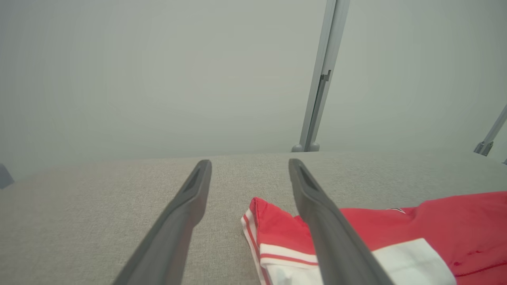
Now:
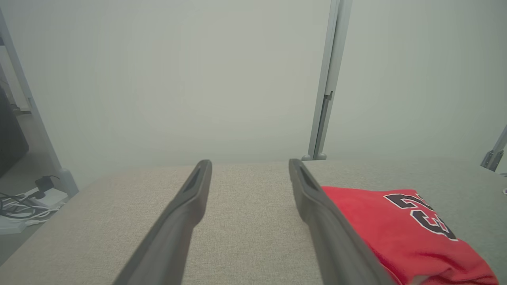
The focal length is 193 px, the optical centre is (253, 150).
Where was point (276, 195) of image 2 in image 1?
[272, 202]
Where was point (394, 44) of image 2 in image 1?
[401, 17]
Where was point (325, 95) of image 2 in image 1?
[322, 76]
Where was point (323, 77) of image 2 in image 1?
[321, 52]
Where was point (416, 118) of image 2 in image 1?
[415, 105]
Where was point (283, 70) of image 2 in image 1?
[274, 41]
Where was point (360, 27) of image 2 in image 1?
out of view
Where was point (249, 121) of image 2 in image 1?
[232, 103]
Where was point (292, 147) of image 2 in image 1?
[283, 135]
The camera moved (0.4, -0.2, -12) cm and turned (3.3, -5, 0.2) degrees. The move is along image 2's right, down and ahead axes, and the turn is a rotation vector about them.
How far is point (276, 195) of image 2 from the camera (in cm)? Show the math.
In image 1: (272, 202)
Lens distortion: small
Without the rotation = (272, 202) rotated by (-3.3, 5, -0.2) degrees = (290, 215)
Parallax in y = 215 - 195 = 20 px
Pixels from centre = 215 - 150 = 65 px
Depth = (focal length × move down - pixels from centre × move ahead) / parallax = (193 × (-0.2) - 65 × (-12)) / 20 = (-38.6 - (-780)) / 20 = 741.4 / 20 = 37.1 cm
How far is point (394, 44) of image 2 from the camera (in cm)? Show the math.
In image 1: (401, 17)
Lens distortion: too large to triangulate
Depth by eye ≈ 68.8 cm
